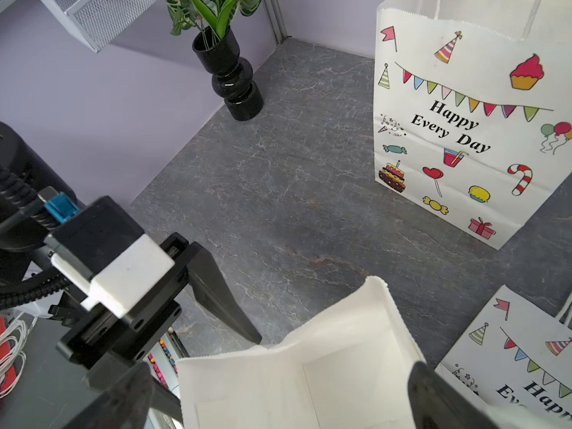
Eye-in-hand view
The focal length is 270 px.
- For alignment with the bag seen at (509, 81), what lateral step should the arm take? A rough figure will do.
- 0.19 m to the right
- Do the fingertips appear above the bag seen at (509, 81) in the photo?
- No
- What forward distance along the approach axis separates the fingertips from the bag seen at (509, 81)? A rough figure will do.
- 0.18 m
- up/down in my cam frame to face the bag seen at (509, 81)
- Up
